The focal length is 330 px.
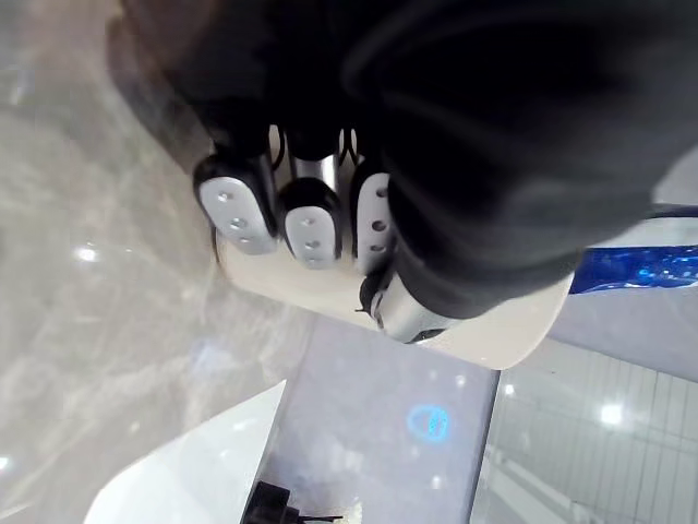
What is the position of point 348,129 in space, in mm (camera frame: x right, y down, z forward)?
(-3, -38, 86)

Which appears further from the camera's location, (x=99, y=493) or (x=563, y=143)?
(x=99, y=493)

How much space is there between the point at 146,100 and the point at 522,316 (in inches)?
5.35

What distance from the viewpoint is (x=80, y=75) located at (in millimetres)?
66

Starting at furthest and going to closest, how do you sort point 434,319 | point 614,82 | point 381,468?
point 381,468 > point 434,319 > point 614,82

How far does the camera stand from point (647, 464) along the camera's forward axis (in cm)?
49.8

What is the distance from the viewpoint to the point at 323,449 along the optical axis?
48.6 cm

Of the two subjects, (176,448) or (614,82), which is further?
(176,448)

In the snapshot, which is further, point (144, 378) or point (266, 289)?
point (266, 289)

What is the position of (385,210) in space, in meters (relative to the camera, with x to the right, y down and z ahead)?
(0.008, -0.018, 0.093)

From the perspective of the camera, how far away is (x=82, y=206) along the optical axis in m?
0.075

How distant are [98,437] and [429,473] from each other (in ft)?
1.607

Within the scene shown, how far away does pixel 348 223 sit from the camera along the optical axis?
117mm

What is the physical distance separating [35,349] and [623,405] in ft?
2.200

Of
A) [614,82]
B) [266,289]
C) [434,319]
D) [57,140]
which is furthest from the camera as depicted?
[266,289]

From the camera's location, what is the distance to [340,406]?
49.6cm

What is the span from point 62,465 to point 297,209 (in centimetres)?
9.7

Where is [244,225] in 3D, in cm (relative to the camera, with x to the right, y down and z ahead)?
(-3.4, -1.5, 9.8)

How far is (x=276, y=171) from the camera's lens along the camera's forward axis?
0.113 metres

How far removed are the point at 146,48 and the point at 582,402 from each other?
633 mm

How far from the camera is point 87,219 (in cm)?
7.8

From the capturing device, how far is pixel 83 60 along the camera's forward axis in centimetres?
6.6

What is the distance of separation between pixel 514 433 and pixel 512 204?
0.544 metres
